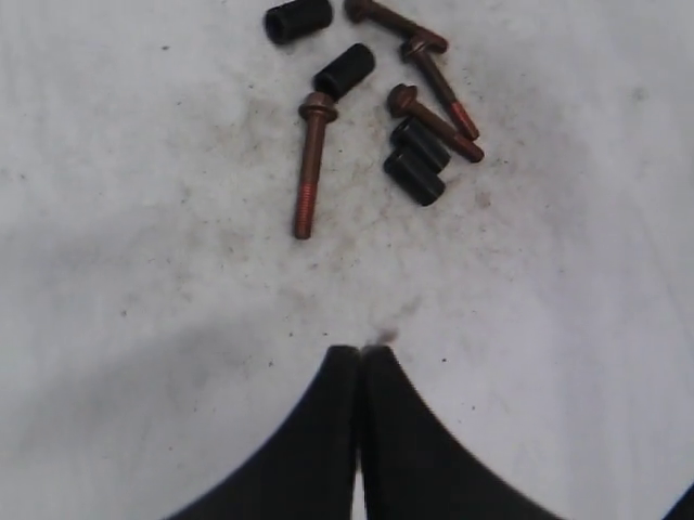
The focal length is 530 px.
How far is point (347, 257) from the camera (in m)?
0.280
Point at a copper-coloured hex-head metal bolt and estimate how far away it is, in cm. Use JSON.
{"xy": [415, 49], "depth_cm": 32.3}
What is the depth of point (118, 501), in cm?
20.1
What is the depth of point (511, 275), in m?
0.338
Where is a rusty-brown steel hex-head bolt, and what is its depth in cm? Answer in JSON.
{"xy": [403, 103], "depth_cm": 30.7}
